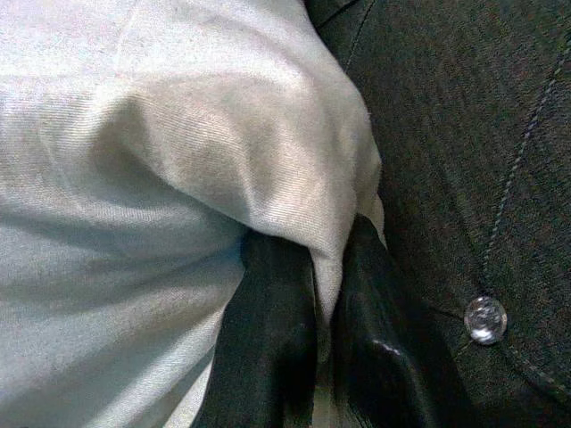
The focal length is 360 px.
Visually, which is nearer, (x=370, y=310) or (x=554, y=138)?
(x=370, y=310)

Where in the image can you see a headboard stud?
[485,318]

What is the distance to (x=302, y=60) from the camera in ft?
0.287

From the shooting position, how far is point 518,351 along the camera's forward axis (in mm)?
113

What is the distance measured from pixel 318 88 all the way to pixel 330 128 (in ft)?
0.036

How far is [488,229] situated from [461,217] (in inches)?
0.45

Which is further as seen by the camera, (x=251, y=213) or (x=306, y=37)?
(x=306, y=37)

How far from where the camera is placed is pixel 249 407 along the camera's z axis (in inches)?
2.08

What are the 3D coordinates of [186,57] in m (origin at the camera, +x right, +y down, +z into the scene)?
(-0.024, -0.037, 0.087)

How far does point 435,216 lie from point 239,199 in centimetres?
10.5

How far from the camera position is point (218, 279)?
0.088 metres

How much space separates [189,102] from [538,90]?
115 millimetres

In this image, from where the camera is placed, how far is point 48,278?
0.075 metres

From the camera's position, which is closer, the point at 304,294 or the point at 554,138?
the point at 304,294

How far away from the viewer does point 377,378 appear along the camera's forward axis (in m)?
0.060

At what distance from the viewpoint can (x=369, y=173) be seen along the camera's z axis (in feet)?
0.299

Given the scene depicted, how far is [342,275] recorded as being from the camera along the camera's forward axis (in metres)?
0.068

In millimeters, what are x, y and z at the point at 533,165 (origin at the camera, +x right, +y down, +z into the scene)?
(79, -15, 116)
